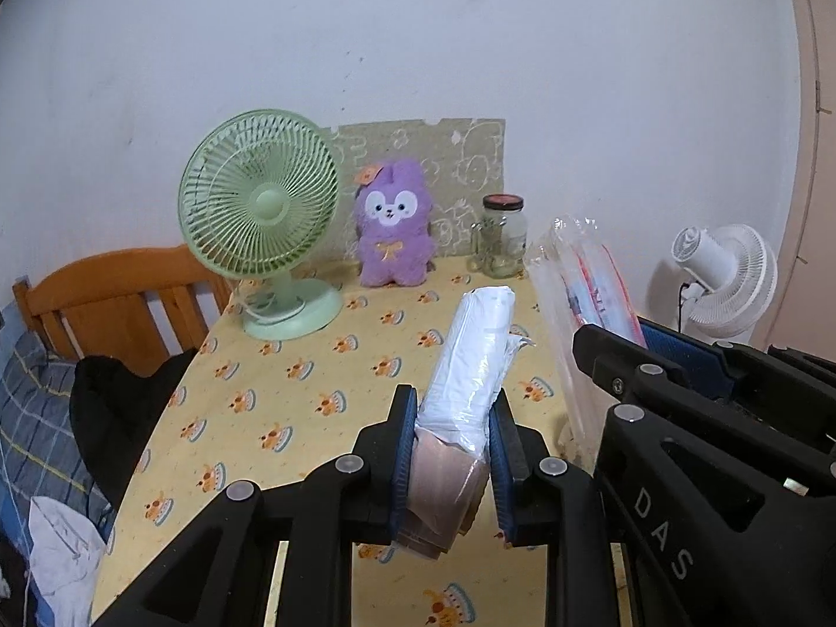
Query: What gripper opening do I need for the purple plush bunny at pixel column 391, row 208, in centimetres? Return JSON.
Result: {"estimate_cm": 12}
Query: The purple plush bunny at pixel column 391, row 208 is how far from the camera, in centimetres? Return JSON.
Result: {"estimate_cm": 60}
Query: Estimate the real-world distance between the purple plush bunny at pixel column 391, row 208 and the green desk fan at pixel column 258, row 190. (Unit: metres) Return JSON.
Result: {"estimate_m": 0.27}
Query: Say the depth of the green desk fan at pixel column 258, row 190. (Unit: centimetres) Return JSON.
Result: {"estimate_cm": 36}
